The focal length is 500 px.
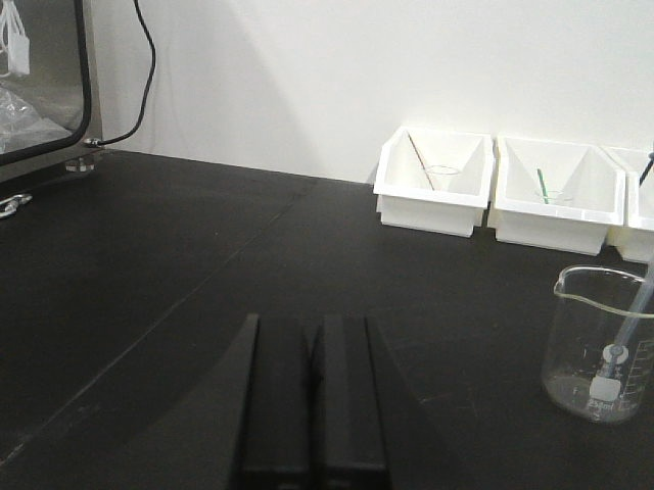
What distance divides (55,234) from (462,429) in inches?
20.97

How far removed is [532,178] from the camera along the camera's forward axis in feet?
2.787

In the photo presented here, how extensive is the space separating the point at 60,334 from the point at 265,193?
449 mm

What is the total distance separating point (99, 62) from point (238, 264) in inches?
25.14

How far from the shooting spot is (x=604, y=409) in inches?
14.32

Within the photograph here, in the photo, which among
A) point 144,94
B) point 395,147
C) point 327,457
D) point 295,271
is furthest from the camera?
point 144,94

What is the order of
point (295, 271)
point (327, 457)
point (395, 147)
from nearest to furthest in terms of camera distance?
point (327, 457)
point (295, 271)
point (395, 147)

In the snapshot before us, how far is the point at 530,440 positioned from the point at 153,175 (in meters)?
0.738

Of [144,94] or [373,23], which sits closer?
[373,23]

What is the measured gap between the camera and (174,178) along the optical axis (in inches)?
35.05

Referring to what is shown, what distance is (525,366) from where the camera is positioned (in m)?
0.435

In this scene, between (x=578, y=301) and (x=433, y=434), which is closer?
(x=433, y=434)

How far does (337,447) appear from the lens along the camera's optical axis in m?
0.074

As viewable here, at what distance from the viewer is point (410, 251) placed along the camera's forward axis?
652 millimetres

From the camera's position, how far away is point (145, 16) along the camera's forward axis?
942mm

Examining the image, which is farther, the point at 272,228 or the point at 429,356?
the point at 272,228

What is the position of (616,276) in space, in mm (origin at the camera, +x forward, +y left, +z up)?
(396, -232, -41)

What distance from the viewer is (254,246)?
2.087ft

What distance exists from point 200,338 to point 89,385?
0.314 ft

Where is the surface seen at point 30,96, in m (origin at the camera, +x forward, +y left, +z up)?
(0.779, 0.443, 0.196)

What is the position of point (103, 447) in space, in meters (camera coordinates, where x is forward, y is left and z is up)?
(0.325, 0.138, -0.144)

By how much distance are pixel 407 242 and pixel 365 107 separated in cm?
31.7

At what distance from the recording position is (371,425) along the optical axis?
7.8 cm
